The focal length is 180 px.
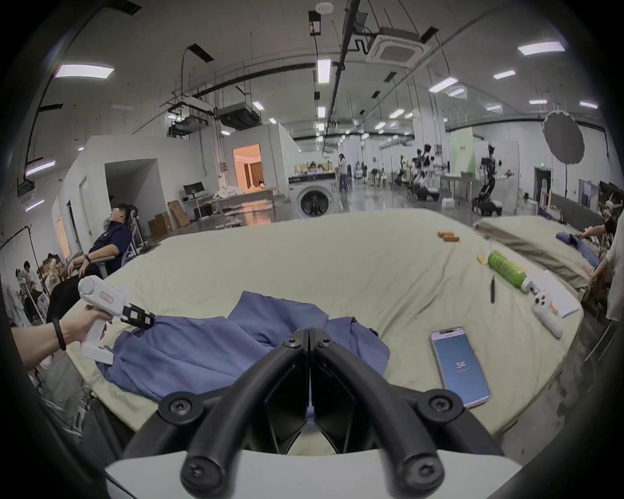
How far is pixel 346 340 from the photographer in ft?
0.95

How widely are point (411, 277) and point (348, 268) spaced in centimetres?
17.7

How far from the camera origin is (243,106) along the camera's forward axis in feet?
14.44

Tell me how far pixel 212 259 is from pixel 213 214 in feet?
19.82

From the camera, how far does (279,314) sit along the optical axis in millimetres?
374

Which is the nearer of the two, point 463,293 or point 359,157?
point 463,293

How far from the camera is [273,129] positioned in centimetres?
600.4

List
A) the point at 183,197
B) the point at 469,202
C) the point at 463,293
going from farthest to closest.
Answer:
1. the point at 183,197
2. the point at 469,202
3. the point at 463,293

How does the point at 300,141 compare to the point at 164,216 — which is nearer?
the point at 164,216

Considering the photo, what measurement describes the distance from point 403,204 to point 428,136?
395.8 cm

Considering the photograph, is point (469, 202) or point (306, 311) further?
point (469, 202)

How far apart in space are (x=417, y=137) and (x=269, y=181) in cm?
606.0

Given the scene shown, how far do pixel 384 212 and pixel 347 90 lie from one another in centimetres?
884.1

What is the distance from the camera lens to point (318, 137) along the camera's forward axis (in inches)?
290.11

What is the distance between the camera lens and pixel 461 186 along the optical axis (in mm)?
4322

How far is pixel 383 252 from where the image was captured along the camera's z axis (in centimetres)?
58.0

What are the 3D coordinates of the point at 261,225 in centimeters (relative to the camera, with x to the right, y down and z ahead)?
(-31.6, -15.1, 111.4)

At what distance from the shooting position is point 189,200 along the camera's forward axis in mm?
5125

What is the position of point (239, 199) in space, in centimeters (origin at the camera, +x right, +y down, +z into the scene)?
(-91.9, -63.7, 216.0)

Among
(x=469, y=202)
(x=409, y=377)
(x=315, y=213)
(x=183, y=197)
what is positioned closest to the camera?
(x=409, y=377)

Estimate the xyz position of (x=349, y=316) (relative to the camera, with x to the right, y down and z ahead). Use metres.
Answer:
(0.075, 0.134, 0.353)

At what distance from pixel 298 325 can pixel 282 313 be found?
2.01 inches

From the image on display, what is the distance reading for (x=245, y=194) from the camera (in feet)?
6.93
